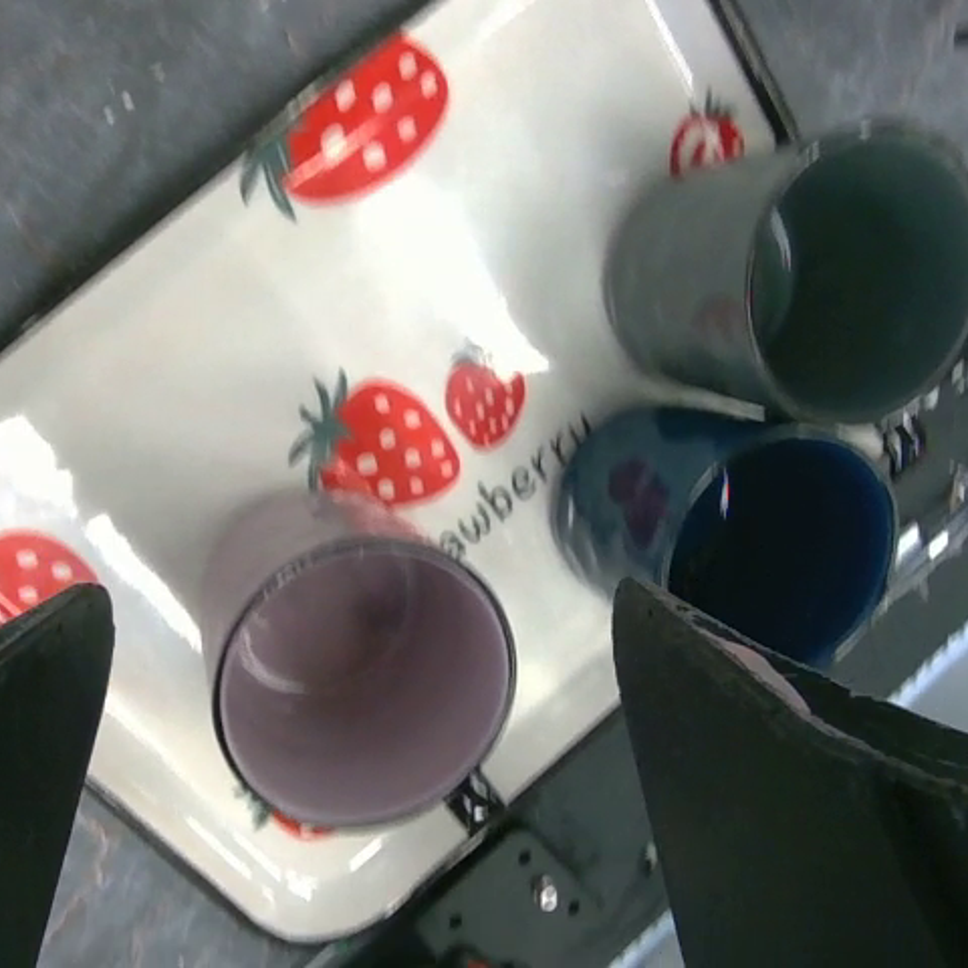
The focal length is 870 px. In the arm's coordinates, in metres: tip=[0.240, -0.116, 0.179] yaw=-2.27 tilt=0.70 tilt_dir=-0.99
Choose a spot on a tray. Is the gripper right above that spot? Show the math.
Tray: pixel (382, 261)
Where the gripper would land: (251, 444)
Gap right in the picture: about 0.048 m
Gap up in the picture: about 0.063 m
Picture right, in the arm's axes = (cos(yaw), sin(yaw)) = (cos(-2.27), sin(-2.27)) = (-0.644, -0.765)
Picture up, in the arm's axes = (-sin(yaw), cos(yaw)) = (0.765, -0.644)
Move = gap right * picture right + gap up * picture up = 0.048 * (-0.644, -0.765) + 0.063 * (0.765, -0.644) = (0.017, -0.077) m
Goal = tip + move = (0.240, -0.116) + (0.017, -0.077) = (0.257, -0.193) m
Length of the move = sqrt(0.017^2 + (-0.077)^2) = 0.079 m
Lined up (within 0.02 m)? 0.079 >= 0.02, so no
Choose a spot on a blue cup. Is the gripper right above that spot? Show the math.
Blue cup: pixel (727, 509)
Where the gripper would land: (251, 444)
Gap right in the picture: about 0.190 m
Gap up in the picture: about -0.035 m
Picture right, in the arm's axes = (cos(yaw), sin(yaw)) = (cos(-2.27), sin(-2.27)) = (-0.644, -0.765)
Picture up, in the arm's axes = (-sin(yaw), cos(yaw)) = (0.765, -0.644)
Move = gap right * picture right + gap up * picture up = 0.190 * (-0.644, -0.765) + (-0.035) * (0.765, -0.644) = (-0.149, -0.123) m
Goal = tip + move = (0.240, -0.116) + (-0.149, -0.123) = (0.091, -0.239) m
Length of the move = sqrt((-0.149)^2 + (-0.123)^2) = 0.193 m
Lined up (within 0.02 m)? 0.193 >= 0.02, so no
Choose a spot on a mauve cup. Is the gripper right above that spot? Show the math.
Mauve cup: pixel (357, 644)
Where the gripper would land: (251, 444)
Gap right in the picture: about 0.037 m
Gap up in the picture: about -0.078 m
Picture right, in the arm's axes = (cos(yaw), sin(yaw)) = (cos(-2.27), sin(-2.27)) = (-0.644, -0.765)
Picture up, in the arm's axes = (-sin(yaw), cos(yaw)) = (0.765, -0.644)
Move = gap right * picture right + gap up * picture up = 0.037 * (-0.644, -0.765) + (-0.078) * (0.765, -0.644) = (-0.083, 0.022) m
Goal = tip + move = (0.240, -0.116) + (-0.083, 0.022) = (0.157, -0.094) m
Length of the move = sqrt((-0.083)^2 + 0.022^2) = 0.086 m
Lined up (within 0.02 m)? 0.086 >= 0.02, so no
